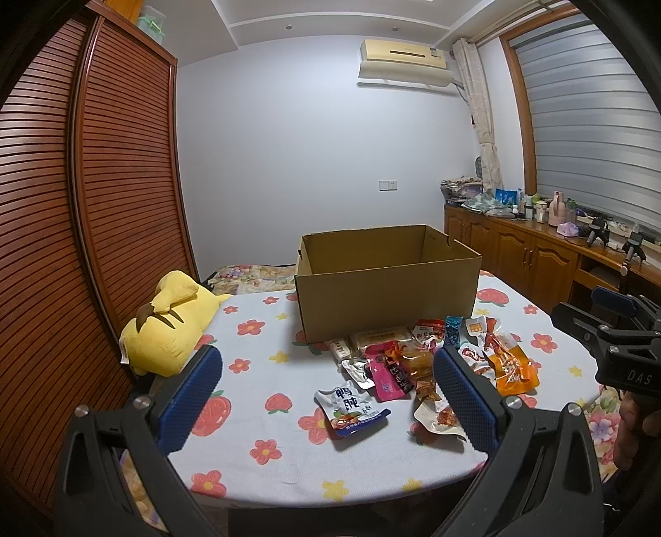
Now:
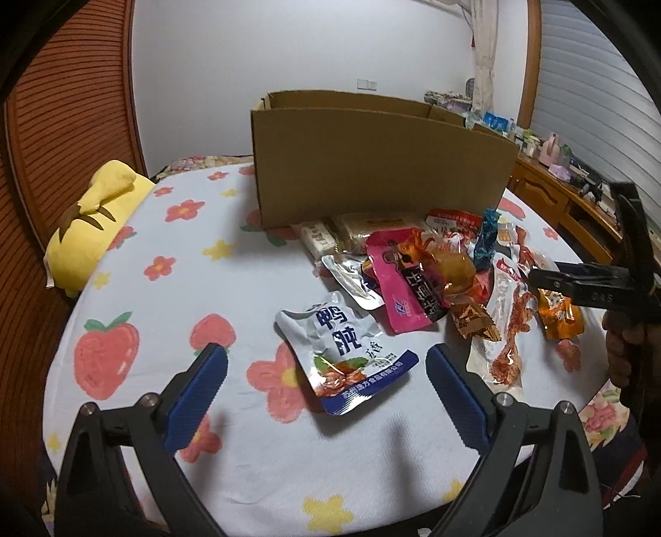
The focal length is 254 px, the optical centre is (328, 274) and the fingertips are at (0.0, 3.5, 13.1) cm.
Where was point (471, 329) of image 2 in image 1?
[422, 395]
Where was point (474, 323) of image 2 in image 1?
[423, 392]
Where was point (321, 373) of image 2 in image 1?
[336, 419]
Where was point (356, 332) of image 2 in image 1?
[357, 400]
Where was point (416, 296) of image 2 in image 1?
[395, 380]
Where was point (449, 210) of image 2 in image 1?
[429, 320]
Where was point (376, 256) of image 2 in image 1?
[372, 359]
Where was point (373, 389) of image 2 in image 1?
[363, 426]
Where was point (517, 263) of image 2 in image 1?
[482, 347]
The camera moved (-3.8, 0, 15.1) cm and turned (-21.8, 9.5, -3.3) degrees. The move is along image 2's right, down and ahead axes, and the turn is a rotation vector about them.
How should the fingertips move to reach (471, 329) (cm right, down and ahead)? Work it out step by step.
Same point in image 1: (422, 395)
Lens distortion: large, but it has little effect on this depth
Without the rotation = (422, 395) rotated by (21.8, -9.5, 3.3) degrees = (366, 291)
Parallax in x = 366 - 471 = -105 px
Pixels from centre = 366 - 328 = 38 px
Depth = (focal length * move right - pixels from centre * move ahead) / parallax = (254 * (-3.8) - 38 * 15.1) / (-105) = (-965.2 - 573.8) / (-105) = -1539 / (-105) = 14.7 cm
Right of the camera ≈ 9.5 cm
Down from the camera ≈ 3.7 cm
From the fingertips = (right, down, depth) - fingertips = (9.5, 3.7, 14.7) - (0.0, 3.5, 13.1) = (9.5, 0.2, 1.6) cm
Would the fingertips close on that exact spot? no
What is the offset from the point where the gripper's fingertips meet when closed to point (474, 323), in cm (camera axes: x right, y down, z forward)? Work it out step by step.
Same point in image 1: (423, 392)
Lens distortion: large, but it has little effect on this depth
Without the rotation = (423, 392) rotated by (21.8, -9.5, 3.3) degrees = (367, 289)
Parallax in x = 367 - 474 = -107 px
Pixels from centre = 367 - 328 = 39 px
Depth = (focal length * move right - pixels from centre * move ahead) / parallax = (254 * (-3.8) - 39 * 15.1) / (-107) = (-965.2 - 588.9) / (-107) = -1554.1 / (-107) = 14.5 cm
Right of the camera ≈ 9.6 cm
Down from the camera ≈ 3.3 cm
From the fingertips = (right, down, depth) - fingertips = (9.6, 3.3, 14.5) - (0.0, 3.5, 13.1) = (9.6, -0.2, 1.4) cm
Would the fingertips close on that exact spot? no
